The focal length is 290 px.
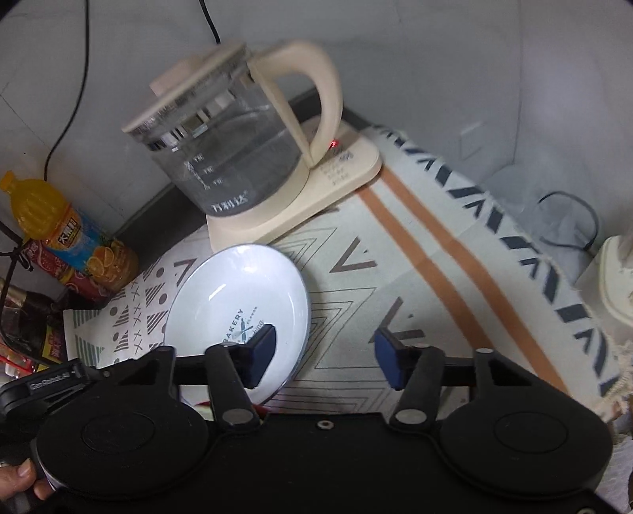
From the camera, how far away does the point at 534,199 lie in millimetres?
683

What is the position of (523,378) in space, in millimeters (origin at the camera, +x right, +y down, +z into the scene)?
(58, 34, 67)

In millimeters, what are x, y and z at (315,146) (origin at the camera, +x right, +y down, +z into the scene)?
(-10, -125, 306)

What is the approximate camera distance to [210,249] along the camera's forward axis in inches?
14.17

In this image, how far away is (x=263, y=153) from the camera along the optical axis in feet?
0.85

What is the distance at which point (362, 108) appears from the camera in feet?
1.57

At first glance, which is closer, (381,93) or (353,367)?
(353,367)

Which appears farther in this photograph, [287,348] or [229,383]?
[287,348]

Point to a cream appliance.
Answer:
(609, 277)

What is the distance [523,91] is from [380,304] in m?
0.80

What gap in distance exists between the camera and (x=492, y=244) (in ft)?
0.77

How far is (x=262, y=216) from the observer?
1.006 ft

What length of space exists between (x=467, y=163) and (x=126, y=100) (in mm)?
794

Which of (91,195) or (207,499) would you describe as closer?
(207,499)

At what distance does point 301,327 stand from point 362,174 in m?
0.17

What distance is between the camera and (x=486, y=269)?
0.742 ft

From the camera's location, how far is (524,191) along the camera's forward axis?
69.5 centimetres

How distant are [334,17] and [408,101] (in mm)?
234
